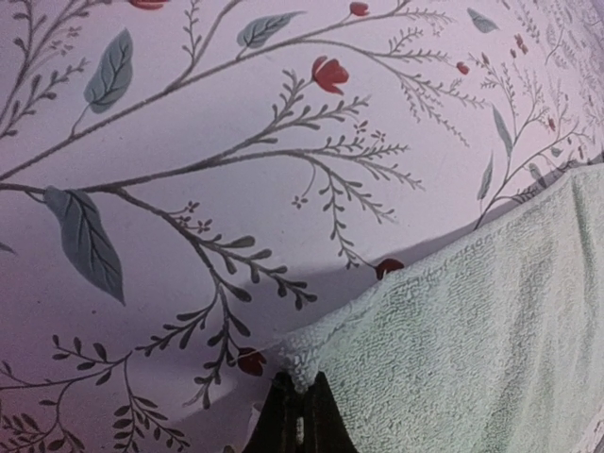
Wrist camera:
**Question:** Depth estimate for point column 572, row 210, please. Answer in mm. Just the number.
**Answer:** 167

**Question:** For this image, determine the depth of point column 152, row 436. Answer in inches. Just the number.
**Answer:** 3.1

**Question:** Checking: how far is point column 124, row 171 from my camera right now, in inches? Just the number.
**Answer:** 3.3

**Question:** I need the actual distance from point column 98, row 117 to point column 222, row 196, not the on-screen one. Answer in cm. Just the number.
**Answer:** 4.7

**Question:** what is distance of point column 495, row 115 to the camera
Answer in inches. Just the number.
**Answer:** 5.6

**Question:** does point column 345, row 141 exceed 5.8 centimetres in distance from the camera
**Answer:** yes

